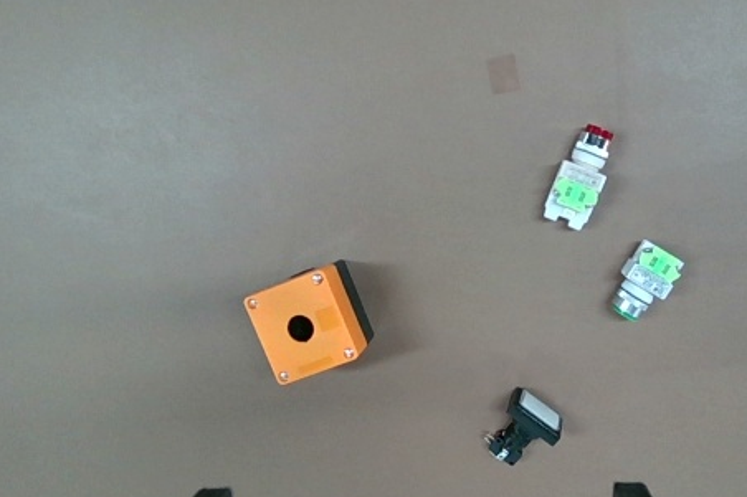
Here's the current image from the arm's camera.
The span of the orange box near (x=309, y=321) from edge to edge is 8.7 cm.
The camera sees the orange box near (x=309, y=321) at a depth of 51.9 cm.
